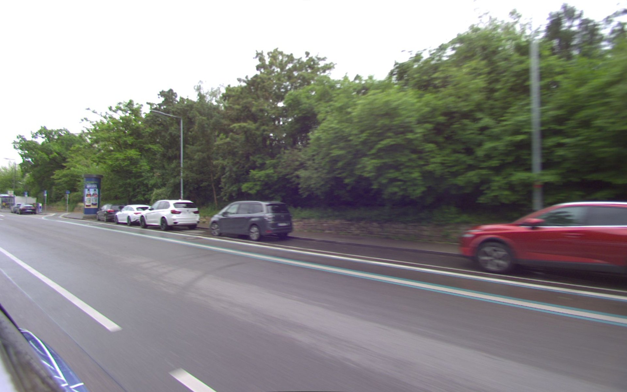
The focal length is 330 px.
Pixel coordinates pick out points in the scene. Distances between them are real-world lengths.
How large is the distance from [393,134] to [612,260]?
254 inches

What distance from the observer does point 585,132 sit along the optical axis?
30.6 feet

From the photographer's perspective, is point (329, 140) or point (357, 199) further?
point (357, 199)

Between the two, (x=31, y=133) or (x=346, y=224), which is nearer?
(x=346, y=224)

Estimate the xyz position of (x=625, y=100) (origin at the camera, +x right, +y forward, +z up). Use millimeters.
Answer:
(7528, 7746, 2184)

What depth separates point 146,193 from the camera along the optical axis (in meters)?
32.5

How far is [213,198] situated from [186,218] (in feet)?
30.6

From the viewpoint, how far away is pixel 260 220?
43.8 feet

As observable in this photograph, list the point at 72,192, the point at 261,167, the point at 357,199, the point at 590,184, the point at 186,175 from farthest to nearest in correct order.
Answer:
the point at 72,192
the point at 186,175
the point at 261,167
the point at 357,199
the point at 590,184

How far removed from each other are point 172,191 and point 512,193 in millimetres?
24485

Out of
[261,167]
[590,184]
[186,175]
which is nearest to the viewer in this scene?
[590,184]

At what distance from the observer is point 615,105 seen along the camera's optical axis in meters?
8.01

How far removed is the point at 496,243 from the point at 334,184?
9560 mm

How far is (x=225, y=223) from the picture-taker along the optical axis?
14884 millimetres

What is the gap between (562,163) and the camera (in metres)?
9.80

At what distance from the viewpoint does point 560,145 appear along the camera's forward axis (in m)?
9.51

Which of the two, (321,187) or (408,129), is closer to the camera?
(408,129)

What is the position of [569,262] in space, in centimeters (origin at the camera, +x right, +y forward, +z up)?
(522, 654, -132)

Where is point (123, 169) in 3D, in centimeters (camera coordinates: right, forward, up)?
(-1961, 3454, 268)

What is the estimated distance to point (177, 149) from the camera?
89.4ft

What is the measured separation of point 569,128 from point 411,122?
15.9 ft

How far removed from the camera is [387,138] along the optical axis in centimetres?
1090

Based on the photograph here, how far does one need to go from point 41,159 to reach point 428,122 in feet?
225
